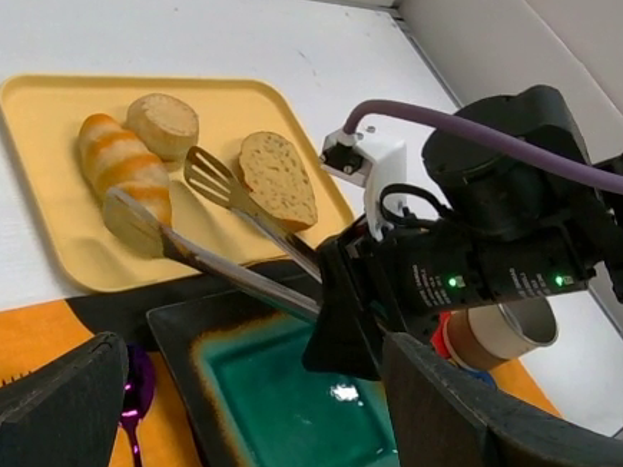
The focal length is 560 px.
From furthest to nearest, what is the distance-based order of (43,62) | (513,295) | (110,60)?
1. (110,60)
2. (43,62)
3. (513,295)

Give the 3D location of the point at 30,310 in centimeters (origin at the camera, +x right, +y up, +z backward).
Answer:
(-18.9, -5.1, -36.2)

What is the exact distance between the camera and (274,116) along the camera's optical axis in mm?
631

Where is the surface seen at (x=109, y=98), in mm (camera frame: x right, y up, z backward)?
(-189, 126, -522)

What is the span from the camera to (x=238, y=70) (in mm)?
654

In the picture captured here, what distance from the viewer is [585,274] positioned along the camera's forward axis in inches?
12.34

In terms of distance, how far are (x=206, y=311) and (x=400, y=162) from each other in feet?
0.59

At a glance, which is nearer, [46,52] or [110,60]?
[46,52]

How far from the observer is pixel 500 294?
12.97 inches

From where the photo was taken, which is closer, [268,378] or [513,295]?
[513,295]

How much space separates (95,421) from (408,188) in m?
0.26

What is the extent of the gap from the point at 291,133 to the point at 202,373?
321mm

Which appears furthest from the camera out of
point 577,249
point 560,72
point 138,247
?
point 560,72

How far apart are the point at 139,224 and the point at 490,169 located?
0.27m

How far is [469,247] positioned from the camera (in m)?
0.33

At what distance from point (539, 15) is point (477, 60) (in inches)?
4.25

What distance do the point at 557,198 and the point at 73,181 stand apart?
1.161ft

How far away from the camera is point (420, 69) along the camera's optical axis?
899 millimetres

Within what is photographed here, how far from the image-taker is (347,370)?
1.304ft

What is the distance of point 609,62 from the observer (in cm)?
79.5

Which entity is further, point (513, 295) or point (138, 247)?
point (138, 247)

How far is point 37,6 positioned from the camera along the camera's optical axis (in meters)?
0.55

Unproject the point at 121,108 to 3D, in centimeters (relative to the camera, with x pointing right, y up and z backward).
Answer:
(-17.8, 11.6, -52.2)
